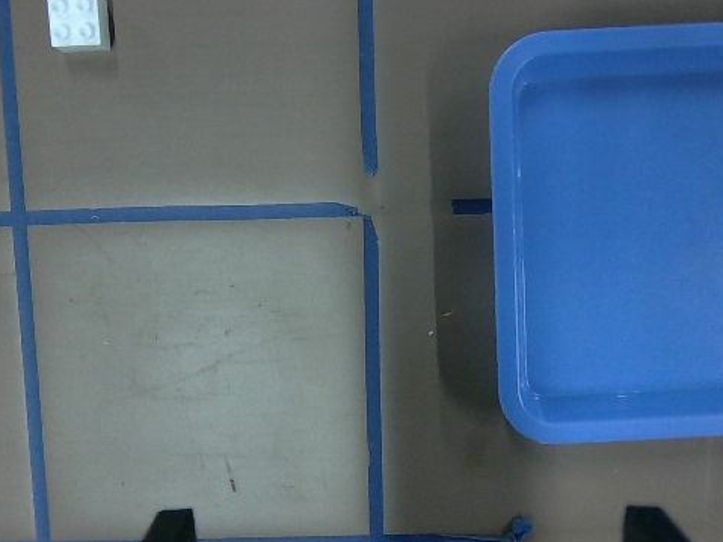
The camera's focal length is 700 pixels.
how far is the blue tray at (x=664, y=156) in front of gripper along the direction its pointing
32.0 cm

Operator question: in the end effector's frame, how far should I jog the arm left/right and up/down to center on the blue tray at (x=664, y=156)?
19.3 cm to the right, 9.7 cm up

